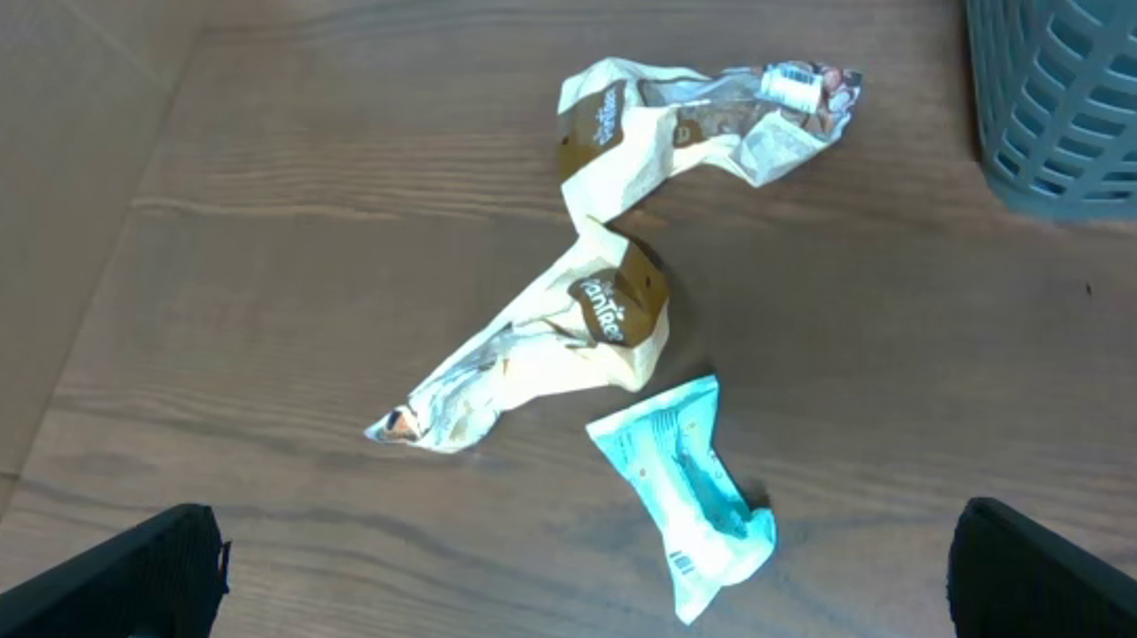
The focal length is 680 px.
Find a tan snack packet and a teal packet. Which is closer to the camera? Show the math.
Tan snack packet: pixel (653, 118), depth ≈ 46.4 cm
Teal packet: pixel (653, 439), depth ≈ 39.4 cm
Compare the depths: 39.4 < 46.4
Closer to the camera: teal packet
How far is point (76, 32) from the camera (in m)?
0.595
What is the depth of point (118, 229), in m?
0.637
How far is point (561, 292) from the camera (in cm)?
45.9
